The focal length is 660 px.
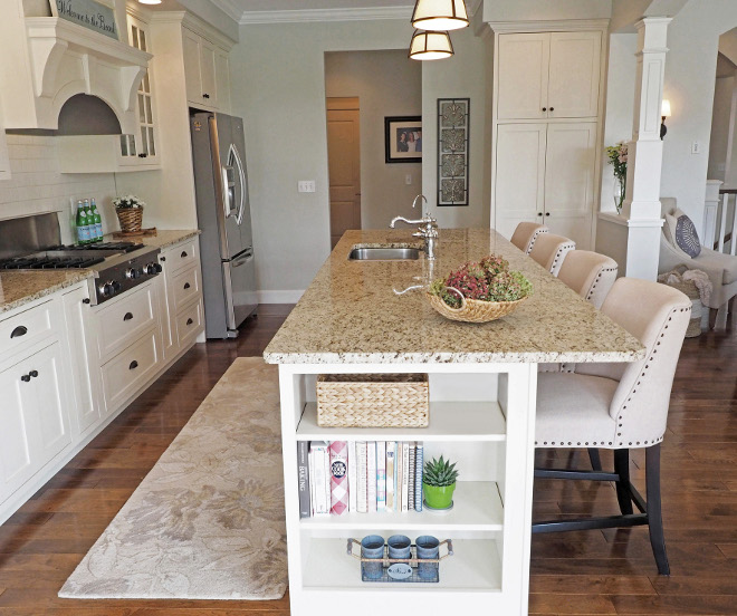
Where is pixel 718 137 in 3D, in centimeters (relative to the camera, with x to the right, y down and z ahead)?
(456, -222, 863)

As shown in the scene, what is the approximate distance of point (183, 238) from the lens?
4.69 meters

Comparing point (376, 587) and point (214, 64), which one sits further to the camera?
point (214, 64)

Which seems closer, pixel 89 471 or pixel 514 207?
pixel 89 471

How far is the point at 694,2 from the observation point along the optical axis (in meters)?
5.67

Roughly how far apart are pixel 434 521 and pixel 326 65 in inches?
291

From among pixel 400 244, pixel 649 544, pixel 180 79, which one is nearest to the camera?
pixel 649 544

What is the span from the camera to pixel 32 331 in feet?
9.09

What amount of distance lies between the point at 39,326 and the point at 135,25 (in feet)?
8.45

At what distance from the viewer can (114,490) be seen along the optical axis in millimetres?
2873

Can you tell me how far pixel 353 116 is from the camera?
28.1 feet

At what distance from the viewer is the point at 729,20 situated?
5645 millimetres

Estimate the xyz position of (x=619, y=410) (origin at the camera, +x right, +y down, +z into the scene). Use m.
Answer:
(0.78, 0.32, 2.06)

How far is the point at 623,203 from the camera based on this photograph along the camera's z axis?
16.2ft

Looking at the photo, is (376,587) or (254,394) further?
(254,394)

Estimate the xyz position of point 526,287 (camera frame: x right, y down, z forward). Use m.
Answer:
(0.46, -0.06, 1.93)

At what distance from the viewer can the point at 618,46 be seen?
16.9ft

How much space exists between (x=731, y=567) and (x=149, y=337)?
3.26 m

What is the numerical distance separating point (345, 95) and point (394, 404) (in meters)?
7.11

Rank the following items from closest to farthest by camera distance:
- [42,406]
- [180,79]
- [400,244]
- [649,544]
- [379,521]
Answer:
[379,521]
[649,544]
[42,406]
[400,244]
[180,79]

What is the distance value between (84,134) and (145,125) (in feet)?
2.15

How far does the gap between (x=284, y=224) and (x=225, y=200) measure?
1.44 meters

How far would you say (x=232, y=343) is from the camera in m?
5.21
